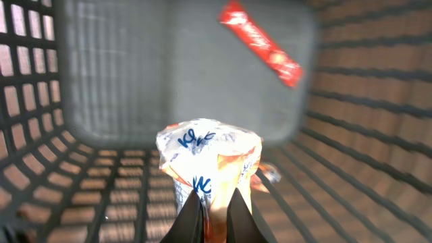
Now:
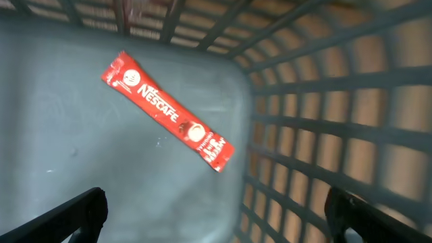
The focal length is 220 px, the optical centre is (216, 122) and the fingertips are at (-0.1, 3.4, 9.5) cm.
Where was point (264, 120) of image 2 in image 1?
[326, 48]
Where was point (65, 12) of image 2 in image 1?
out of view
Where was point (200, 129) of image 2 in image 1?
[280, 56]
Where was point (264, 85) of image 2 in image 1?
[327, 19]
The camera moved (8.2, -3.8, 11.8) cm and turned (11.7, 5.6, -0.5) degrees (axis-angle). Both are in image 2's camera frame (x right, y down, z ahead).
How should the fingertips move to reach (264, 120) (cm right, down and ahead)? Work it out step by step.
In image 1: (326, 48)
Lens distortion: small, but the point shifts too little to triangulate reliably
Estimated depth ≈ 22.6 cm
Right of the camera = (x - centre x) × depth / focal length = (264 - 216) × 22.6 / 220 = 4.9 cm
Down from the camera = (y - centre y) × depth / focal length = (120 - 122) × 22.6 / 220 = -0.2 cm
From the fingertips = (right, down, depth) - fingertips = (4.9, -0.2, 22.6) - (-0.1, 3.4, 9.5) = (5.0, -3.6, 13.1) cm
Is that point where the fingertips would close? no
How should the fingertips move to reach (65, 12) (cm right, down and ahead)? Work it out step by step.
In image 1: out of view, so can't triangulate
Estimated depth ≈ 16.7 cm
Right of the camera ≈ -11.7 cm
Down from the camera ≈ -8.4 cm
From the fingertips = (right, down, depth) - fingertips = (-11.7, -8.4, 16.7) - (-0.1, 3.4, 9.5) = (-11.6, -11.8, 7.2) cm
Is that point where the fingertips would close? no
